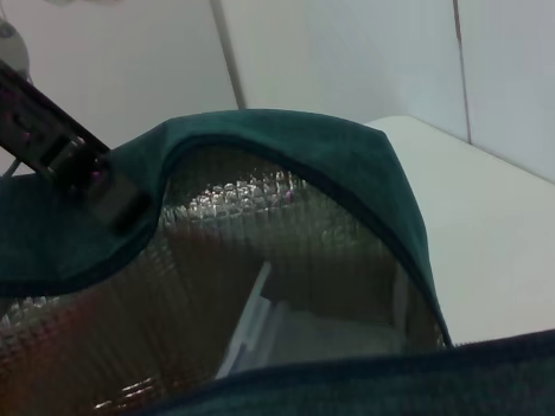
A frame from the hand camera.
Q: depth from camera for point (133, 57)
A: 55.6 in
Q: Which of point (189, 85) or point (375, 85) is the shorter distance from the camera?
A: Point (375, 85)
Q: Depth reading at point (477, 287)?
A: 20.4 in
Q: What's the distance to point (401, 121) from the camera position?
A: 32.7 in
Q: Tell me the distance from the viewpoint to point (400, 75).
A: 32.0 in
